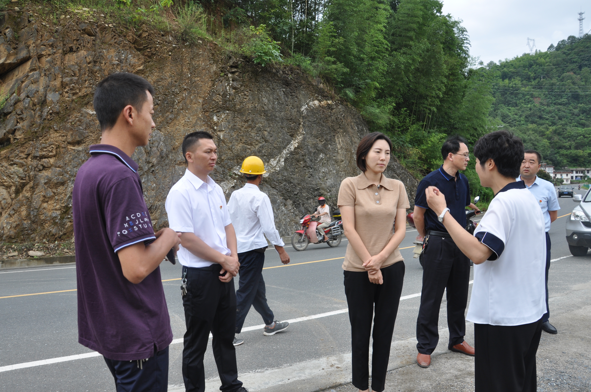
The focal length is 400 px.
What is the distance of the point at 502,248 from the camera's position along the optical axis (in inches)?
85.7

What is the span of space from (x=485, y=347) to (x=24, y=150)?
46.3ft

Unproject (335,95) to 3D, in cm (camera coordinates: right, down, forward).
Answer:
(192, -483, 1943)

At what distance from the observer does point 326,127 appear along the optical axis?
718 inches

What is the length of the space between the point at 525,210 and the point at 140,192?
198 cm

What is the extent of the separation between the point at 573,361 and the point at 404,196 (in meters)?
2.35

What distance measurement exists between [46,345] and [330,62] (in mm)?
16651

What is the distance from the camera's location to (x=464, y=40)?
28890mm

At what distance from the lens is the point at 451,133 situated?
26254 mm

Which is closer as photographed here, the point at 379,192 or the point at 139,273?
the point at 139,273

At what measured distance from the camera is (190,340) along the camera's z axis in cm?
293

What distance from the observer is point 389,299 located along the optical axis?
3101 mm

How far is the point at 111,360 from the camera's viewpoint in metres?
1.78

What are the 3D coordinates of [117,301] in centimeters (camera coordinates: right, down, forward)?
(-76, 45, 171)

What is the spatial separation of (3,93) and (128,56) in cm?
405

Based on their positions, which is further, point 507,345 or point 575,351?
point 575,351

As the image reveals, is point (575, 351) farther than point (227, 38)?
No

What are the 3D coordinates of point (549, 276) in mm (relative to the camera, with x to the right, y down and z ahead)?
(4774, 1507, 7600)

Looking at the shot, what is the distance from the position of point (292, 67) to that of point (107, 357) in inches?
677

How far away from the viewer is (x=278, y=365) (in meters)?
3.89

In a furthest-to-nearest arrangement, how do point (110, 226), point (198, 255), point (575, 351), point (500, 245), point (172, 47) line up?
point (172, 47) > point (575, 351) > point (198, 255) > point (500, 245) > point (110, 226)

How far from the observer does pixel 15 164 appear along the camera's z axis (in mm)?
12296

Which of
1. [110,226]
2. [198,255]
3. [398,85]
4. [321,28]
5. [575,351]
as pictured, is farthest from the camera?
[398,85]
